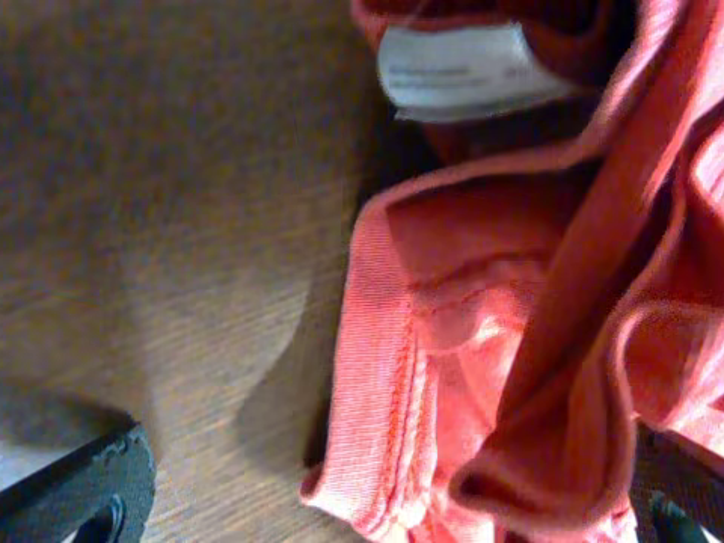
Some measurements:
Q1. Give the depth of pixel [506, 263] relative to the camera.
A. 88mm
B. 47mm
C. 25mm
D. 165mm
A1. A

Q2. Is pixel [168, 341] in front of pixel [518, 80], as seen from the camera?
A. Yes
B. No
A2. B

Q3. Tell me how far into the scene pixel [545, 397] sits, measured from the camera.
A. 77mm
B. 168mm
A3. A

Q4. What's the camera's distance to pixel [480, 483]?
A. 115mm
B. 76mm
A4. B

Q5. From pixel [349, 344], how far is pixel [518, 80]?
A. 7mm
B. 31mm
C. 15mm
D. 64mm
A5. D

Q6. Depth reading at pixel [349, 344]?
A. 56mm
B. 394mm
C. 108mm
D. 206mm
A6. C

Q7. Tell me how far into the scene pixel [492, 237] sits, measured from the camera.
A. 88mm
B. 61mm
C. 42mm
A7. A

